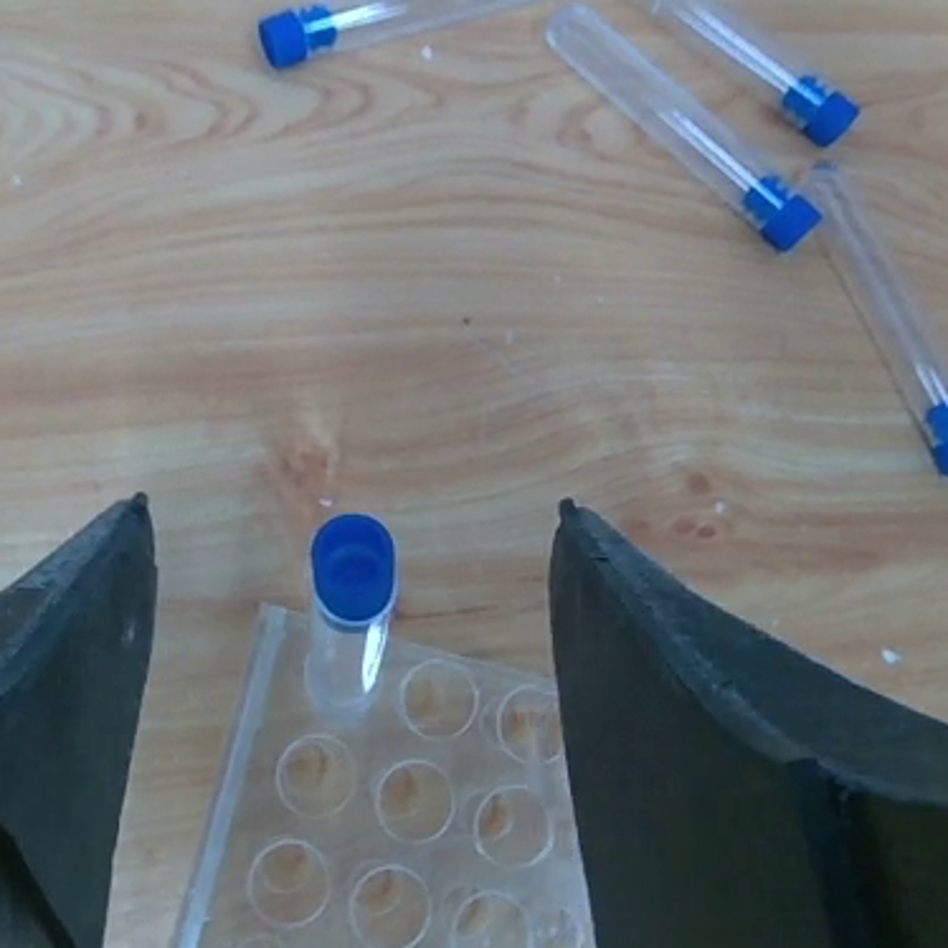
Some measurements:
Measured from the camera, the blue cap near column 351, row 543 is 161 mm away.
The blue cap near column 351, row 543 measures 12 mm across.
